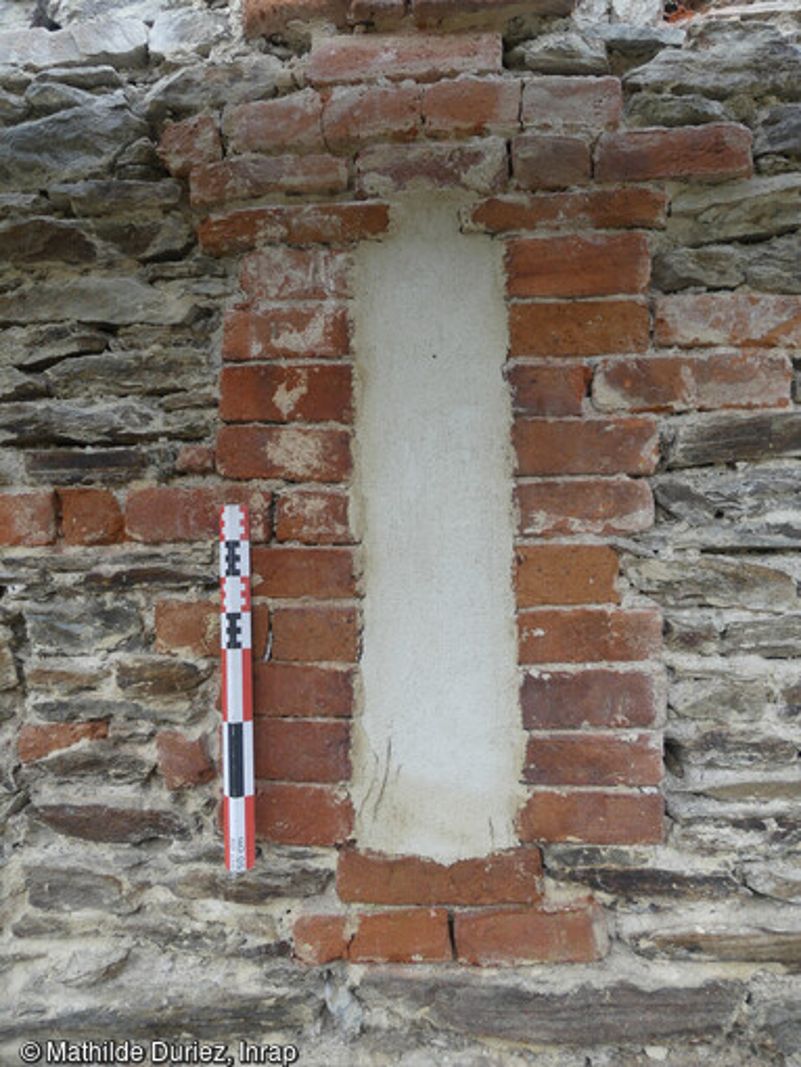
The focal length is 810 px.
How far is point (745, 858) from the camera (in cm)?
111.7
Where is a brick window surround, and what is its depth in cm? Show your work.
Pixel: (561, 444)
Edge pixels: (444, 9), (469, 963)
Apparent span = √((469 - 444)² + (963 - 9)²) = 954 px
True span ≈ 130.4 cm
Distance from the camera = focal length · true span / apparent span = 810 · 130.4 / 954 = 110.7 cm
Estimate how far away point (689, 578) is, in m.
1.11
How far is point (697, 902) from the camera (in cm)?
111.9
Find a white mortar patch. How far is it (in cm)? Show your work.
Pixel: (433, 540)
Edge pixels: (433, 195), (446, 860)
Apparent span = √((446 - 433)² + (860 - 195)²) = 665 px
True span ≈ 92.2 cm
Distance from the camera = focal length · true span / apparent span = 810 · 92.2 / 665 = 112.3 cm
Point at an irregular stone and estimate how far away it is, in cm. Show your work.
Pixel: (557, 1007)
Edge pixels: (360, 994), (733, 1015)
Apparent span = √((733 - 360)² + (1015 - 994)²) = 374 px
True span ≈ 50.5 cm
Distance from the camera = focal length · true span / apparent span = 810 · 50.5 / 374 = 109.4 cm
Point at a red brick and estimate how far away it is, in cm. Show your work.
Pixel: (440, 879)
Edge pixels: (337, 879), (540, 879)
Apparent span = 540 - 337 = 203 px
True span ≈ 28.1 cm
Distance from the camera = focal length · true span / apparent span = 810 · 28.1 / 203 = 112.1 cm
